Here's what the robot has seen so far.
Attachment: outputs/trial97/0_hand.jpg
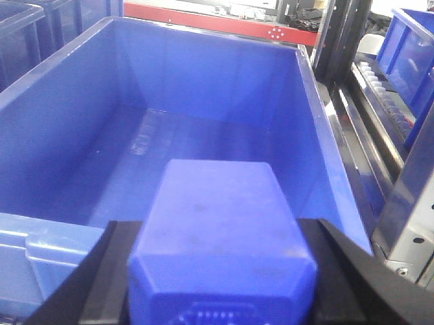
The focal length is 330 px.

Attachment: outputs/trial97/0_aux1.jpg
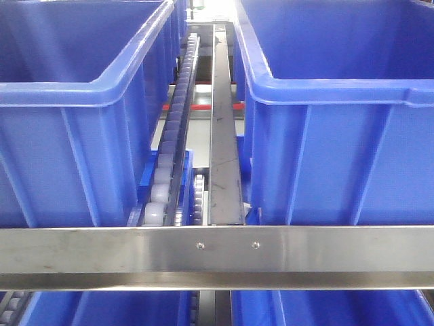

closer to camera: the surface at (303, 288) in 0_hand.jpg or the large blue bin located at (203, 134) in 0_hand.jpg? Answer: The surface at (303, 288) in 0_hand.jpg.
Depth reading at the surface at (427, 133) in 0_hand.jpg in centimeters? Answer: ~37.0cm.
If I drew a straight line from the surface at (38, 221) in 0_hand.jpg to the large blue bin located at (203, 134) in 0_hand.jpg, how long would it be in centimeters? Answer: ~41.3cm.
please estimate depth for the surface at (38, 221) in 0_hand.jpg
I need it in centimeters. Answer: ~24.1cm.
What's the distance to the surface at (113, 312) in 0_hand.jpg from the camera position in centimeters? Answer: ~6.9cm.
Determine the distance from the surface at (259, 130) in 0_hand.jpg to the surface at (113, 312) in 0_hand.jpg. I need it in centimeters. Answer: ~61.6cm.
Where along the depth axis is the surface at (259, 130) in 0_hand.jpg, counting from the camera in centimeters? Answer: ~67.1cm.
